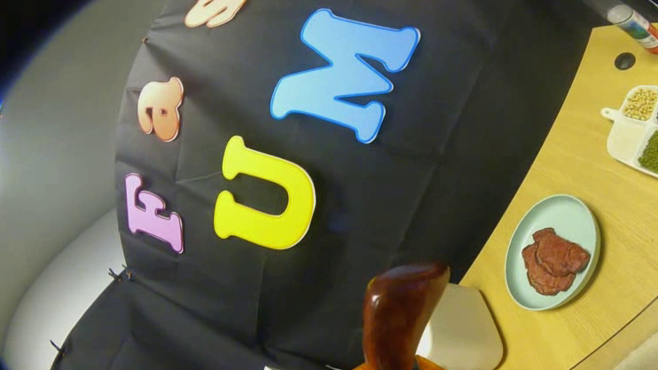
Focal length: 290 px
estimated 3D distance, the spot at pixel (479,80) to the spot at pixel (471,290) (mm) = 536
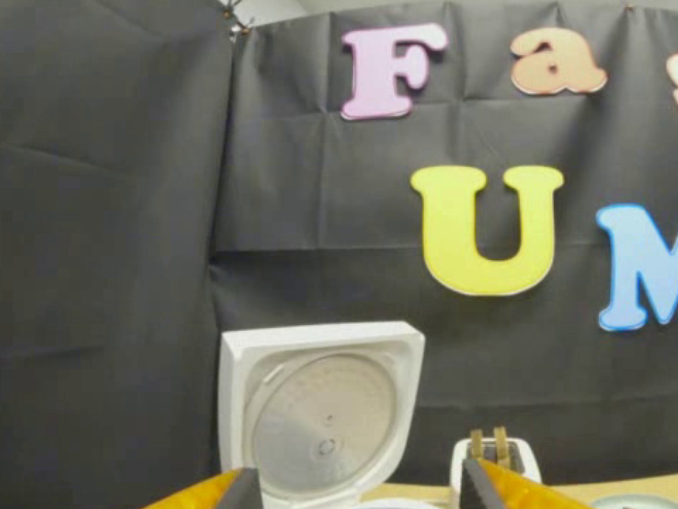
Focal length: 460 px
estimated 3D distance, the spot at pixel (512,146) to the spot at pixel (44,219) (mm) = 1033
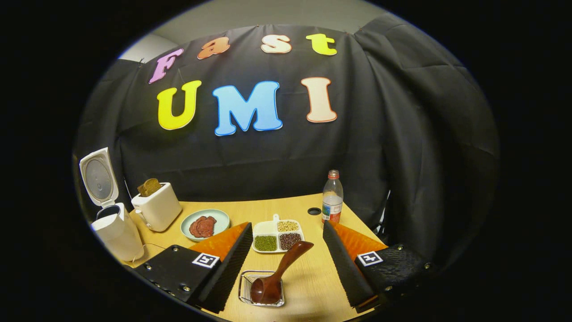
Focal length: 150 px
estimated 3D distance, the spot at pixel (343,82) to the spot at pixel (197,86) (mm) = 839
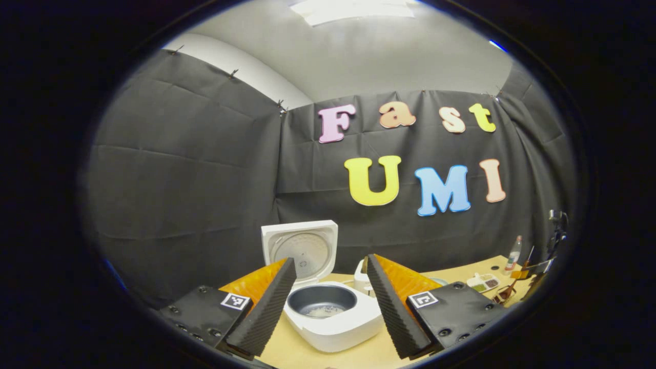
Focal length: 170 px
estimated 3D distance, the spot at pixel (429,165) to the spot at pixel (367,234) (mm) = 620
